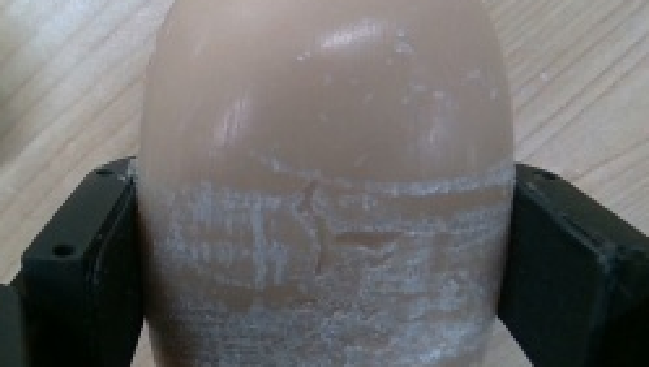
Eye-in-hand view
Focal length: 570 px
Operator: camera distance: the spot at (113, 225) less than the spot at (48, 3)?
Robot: Yep.
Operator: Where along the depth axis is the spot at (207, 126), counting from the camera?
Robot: Approximately 7.1 centimetres.
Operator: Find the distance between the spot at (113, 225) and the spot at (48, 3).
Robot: Approximately 7.2 centimetres.
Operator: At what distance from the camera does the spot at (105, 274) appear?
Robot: Approximately 7.1 centimetres.
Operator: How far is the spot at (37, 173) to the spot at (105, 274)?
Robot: Approximately 7.5 centimetres.
